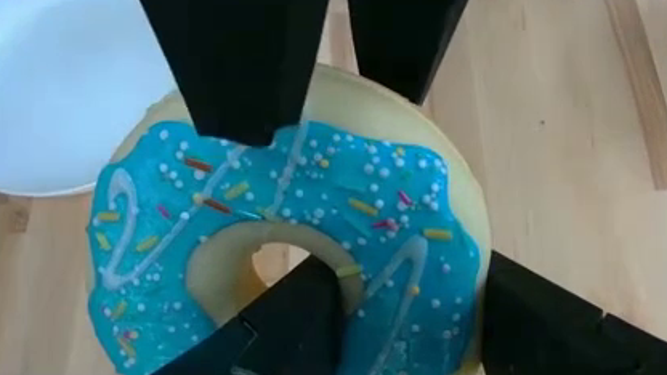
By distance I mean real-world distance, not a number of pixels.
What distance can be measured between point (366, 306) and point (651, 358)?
1.70 inches

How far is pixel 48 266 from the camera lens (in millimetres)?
345

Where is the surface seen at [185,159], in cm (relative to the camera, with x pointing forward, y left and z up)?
(8.7, 2.4, 0.5)

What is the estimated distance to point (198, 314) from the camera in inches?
3.89

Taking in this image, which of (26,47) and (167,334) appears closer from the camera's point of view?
(167,334)

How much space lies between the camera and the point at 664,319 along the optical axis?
11.70 inches

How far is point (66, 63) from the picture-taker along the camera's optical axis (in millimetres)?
397

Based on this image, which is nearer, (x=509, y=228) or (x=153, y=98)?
(x=509, y=228)

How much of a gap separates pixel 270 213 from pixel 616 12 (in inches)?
15.53

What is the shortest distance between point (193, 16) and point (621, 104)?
364 millimetres

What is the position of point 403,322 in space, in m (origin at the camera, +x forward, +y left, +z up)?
(0.089, -0.012, -0.023)

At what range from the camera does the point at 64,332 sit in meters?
0.33

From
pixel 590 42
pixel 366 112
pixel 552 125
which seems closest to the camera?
pixel 366 112

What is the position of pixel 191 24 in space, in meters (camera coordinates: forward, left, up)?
(0.063, 0.017, 0.019)

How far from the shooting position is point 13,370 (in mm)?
322

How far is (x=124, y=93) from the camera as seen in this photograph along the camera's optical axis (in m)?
0.38

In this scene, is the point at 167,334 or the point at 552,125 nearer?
the point at 167,334

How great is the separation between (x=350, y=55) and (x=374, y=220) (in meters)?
0.32

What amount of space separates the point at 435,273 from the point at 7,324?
33.7 cm

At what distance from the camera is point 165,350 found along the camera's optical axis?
0.333ft

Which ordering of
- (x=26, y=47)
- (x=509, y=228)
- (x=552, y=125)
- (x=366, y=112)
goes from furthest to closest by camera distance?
1. (x=26, y=47)
2. (x=552, y=125)
3. (x=509, y=228)
4. (x=366, y=112)

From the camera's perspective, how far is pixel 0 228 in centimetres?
35.9

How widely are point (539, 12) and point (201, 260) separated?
0.37 meters
